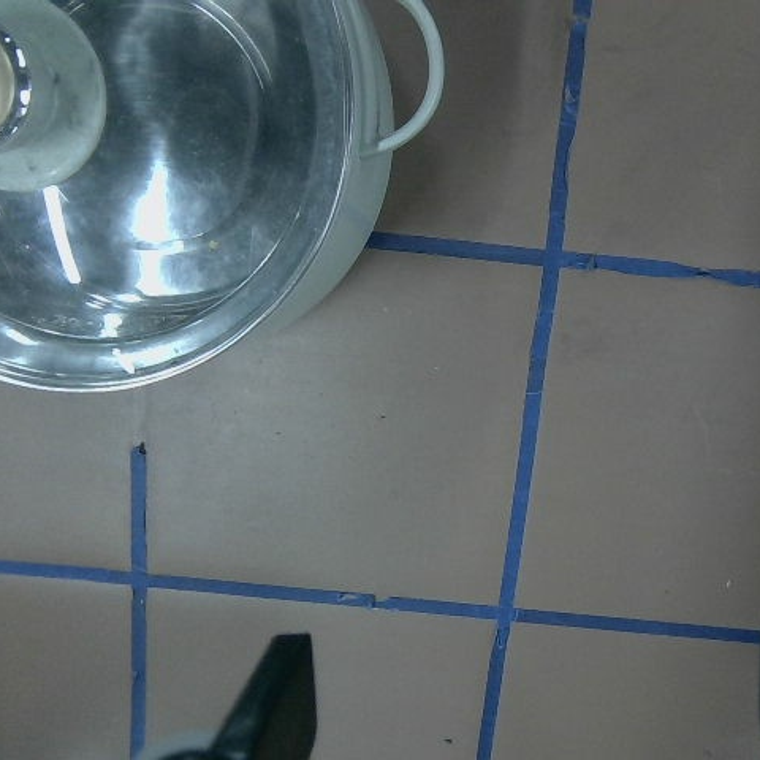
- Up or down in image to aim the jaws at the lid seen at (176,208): Up.
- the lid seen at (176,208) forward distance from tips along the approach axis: 23.8 cm.
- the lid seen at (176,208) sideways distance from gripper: 17.0 cm to the left.
